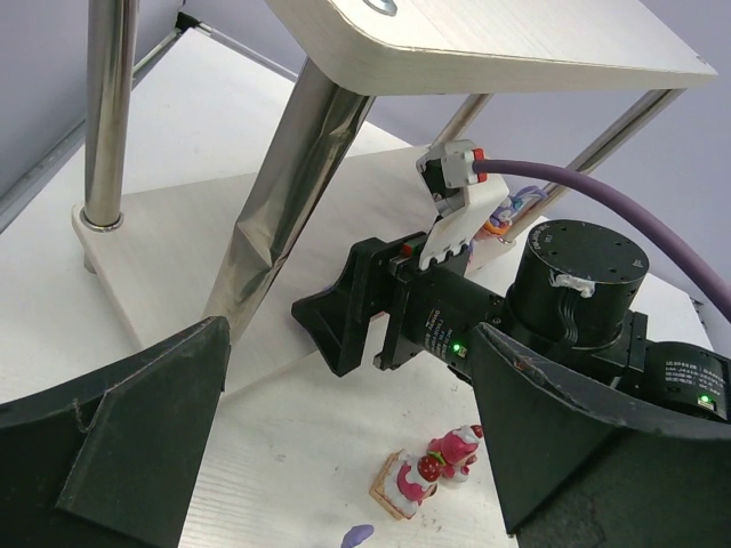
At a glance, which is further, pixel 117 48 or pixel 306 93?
pixel 117 48

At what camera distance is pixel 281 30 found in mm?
707

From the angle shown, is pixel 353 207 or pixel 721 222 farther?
pixel 721 222

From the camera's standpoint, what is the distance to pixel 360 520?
389mm

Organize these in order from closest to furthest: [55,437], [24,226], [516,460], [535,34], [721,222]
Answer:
[55,437] → [516,460] → [535,34] → [24,226] → [721,222]

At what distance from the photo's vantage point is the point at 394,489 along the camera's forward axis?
1.267ft

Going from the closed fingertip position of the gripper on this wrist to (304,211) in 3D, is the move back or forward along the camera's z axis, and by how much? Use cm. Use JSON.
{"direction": "forward", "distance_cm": 2.4}

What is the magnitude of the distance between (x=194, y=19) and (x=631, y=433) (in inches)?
32.92

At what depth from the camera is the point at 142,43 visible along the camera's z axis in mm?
610

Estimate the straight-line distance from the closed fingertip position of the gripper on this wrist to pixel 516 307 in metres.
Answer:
0.125

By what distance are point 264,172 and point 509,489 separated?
5.15 inches

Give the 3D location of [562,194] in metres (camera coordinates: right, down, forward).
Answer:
(0.246, -0.104, 0.550)

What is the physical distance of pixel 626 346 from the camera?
0.753 ft

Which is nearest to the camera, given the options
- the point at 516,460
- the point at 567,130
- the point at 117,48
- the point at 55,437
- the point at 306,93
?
the point at 55,437

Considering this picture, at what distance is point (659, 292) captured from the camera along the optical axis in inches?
35.96

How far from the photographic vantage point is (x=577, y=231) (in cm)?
23.2

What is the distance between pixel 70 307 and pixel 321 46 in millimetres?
362

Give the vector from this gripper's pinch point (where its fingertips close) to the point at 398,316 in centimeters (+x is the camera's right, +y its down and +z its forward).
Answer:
(2.7, 0.7, 14.1)

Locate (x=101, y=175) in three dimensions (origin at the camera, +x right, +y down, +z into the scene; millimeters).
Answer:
(-185, -73, 314)

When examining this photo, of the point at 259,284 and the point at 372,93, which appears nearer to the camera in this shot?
the point at 372,93

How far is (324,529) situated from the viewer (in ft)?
1.221

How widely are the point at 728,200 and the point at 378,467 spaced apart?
0.814 metres

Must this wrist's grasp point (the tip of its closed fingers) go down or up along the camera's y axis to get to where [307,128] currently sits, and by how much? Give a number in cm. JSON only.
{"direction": "up", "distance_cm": 6.5}

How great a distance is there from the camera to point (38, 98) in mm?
434

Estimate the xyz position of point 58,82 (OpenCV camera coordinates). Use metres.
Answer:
(-0.314, -0.203, 0.458)

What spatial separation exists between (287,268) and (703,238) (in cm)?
87.1

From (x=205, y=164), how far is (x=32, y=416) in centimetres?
50.8
